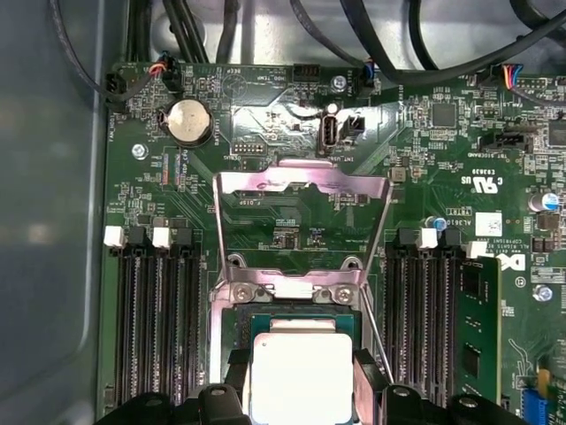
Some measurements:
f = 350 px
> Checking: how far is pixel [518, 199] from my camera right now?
6.7 in
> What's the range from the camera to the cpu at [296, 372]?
5.8 in
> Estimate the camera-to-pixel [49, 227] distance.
5.1 in
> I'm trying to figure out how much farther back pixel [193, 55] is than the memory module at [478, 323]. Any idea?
1.3 in
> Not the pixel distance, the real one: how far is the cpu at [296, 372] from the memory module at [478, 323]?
3.1 in
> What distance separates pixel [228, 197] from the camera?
6.6 in
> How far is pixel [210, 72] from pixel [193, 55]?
0.8 in
